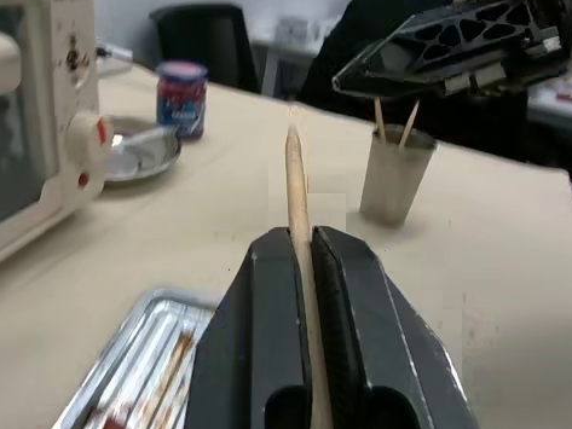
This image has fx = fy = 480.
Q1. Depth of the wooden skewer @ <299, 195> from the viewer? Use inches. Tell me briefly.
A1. Looks like 4.7 inches.

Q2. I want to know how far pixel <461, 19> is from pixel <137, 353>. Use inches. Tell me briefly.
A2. Roughly 9.5 inches.

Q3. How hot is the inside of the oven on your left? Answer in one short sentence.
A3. I can't tell its temperature from a photo.

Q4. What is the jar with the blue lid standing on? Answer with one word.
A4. Table

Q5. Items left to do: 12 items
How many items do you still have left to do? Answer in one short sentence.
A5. I have 12 items left to do.

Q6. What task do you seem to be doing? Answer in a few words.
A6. Handling wooden skewers, perhaps preparing food

